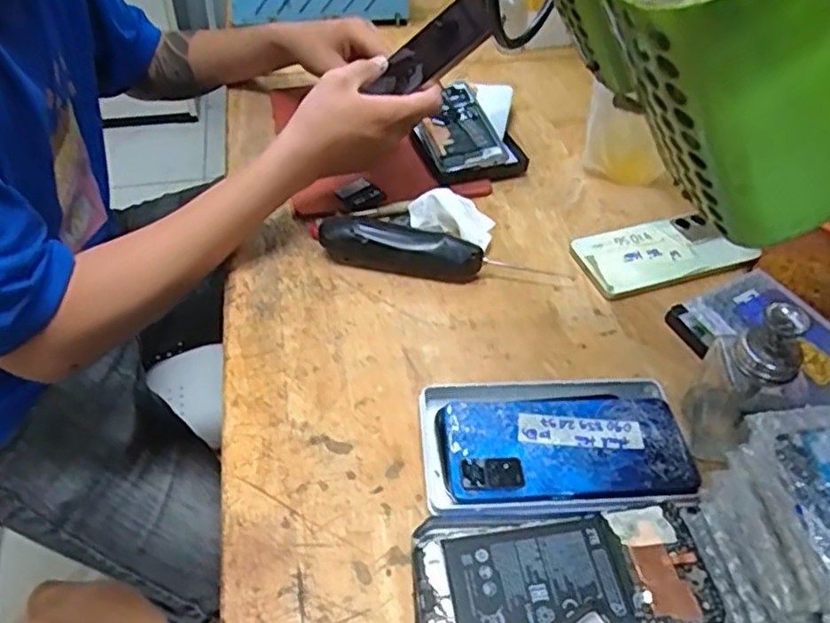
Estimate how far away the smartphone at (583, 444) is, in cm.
45.5
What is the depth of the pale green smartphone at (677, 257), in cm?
61.2
